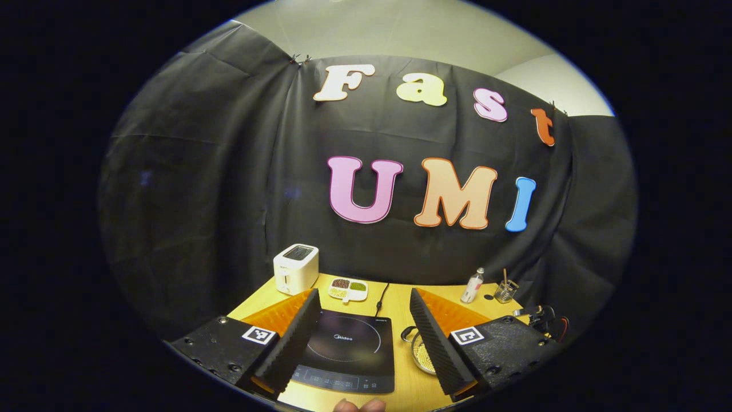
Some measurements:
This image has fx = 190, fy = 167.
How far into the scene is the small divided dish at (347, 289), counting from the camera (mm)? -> 664 mm
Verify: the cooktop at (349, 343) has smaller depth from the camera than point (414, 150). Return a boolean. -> True
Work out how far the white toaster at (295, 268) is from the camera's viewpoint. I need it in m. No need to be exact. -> 0.54 m
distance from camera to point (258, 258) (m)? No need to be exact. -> 0.74 m
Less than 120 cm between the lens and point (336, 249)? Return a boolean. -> True
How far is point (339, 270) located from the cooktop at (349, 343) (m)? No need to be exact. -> 0.49 m
